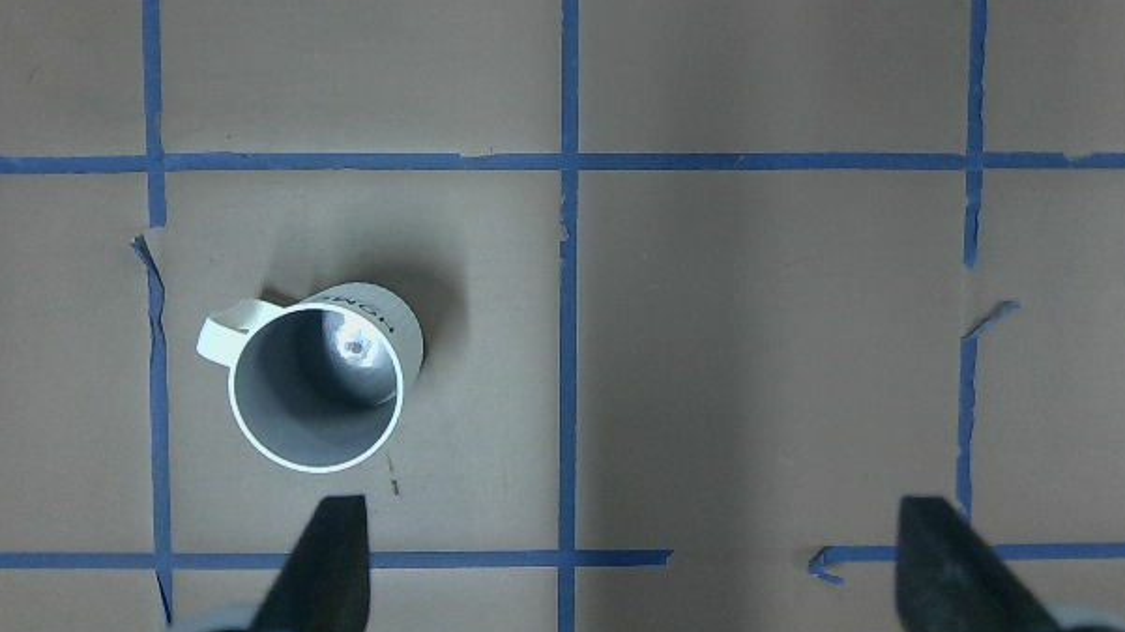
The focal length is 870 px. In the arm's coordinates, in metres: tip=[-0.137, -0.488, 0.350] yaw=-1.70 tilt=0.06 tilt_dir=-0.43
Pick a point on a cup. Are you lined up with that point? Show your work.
Cup: pixel (322, 367)
Going straight down, the gripper lands at: (569, 277)
Gap right in the picture ≈ -0.147 m
Gap up in the picture ≈ -0.051 m
Picture right, in the arm's axes = (cos(yaw), sin(yaw)) = (cos(-1.70), sin(-1.70)) = (-0.129, -0.992)
Picture up, in the arm's axes = (-sin(yaw), cos(yaw)) = (0.992, -0.129)
Move = gap right × picture right + gap up × picture up = -0.147 × (-0.129, -0.992) + (-0.051) × (0.992, -0.129) = (-0.032, 0.152) m
Target = tip + move = (-0.137, -0.488) + (-0.032, 0.152) = (-0.169, -0.336) m
Distance to move = √((-0.032)² + 0.152²) = 0.155 m
Lined up (within 0.02 m)? 0.155 ≥ 0.02, so no
